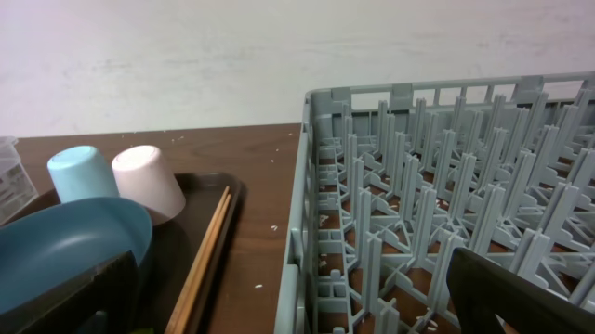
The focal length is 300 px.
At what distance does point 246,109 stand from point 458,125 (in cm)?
37.9

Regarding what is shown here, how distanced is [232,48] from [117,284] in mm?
534

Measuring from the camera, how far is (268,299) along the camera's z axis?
27.2 centimetres

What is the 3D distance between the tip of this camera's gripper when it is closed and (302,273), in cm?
9.7

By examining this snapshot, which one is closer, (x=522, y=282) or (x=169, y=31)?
(x=522, y=282)

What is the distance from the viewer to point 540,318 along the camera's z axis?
0.060 m

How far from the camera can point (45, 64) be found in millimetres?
594

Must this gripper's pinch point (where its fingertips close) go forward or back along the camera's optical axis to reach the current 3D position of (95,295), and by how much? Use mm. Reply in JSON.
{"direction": "back", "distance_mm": 24}

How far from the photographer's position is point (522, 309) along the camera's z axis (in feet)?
0.212

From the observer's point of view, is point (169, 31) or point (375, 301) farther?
point (169, 31)

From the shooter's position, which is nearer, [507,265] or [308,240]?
[308,240]

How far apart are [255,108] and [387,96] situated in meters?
0.256

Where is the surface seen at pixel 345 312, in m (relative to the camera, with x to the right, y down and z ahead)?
(0.041, 0.120, 0.245)

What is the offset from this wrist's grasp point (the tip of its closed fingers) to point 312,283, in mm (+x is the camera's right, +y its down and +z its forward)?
(14, 56, 138)

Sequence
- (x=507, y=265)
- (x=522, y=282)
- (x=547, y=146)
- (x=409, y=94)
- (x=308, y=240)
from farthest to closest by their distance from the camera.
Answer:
(x=409, y=94)
(x=547, y=146)
(x=507, y=265)
(x=308, y=240)
(x=522, y=282)

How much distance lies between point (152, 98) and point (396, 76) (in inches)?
18.83

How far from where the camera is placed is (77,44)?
56.8 centimetres

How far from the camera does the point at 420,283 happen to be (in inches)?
10.38

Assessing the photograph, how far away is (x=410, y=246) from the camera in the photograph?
0.289 m

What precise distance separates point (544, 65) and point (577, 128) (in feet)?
0.515

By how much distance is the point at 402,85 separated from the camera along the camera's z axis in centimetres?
44.6

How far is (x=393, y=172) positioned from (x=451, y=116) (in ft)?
0.453

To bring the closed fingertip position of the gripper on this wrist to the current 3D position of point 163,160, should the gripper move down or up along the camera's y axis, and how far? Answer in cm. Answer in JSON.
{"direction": "up", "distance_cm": 4.1}

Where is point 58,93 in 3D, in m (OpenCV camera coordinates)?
(-0.494, -0.152, 0.623)

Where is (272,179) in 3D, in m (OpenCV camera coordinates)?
(-0.032, 0.020, 0.443)

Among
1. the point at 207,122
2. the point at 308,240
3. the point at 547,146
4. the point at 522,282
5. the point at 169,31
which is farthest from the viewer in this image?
the point at 207,122

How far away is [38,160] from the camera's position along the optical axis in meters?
0.576
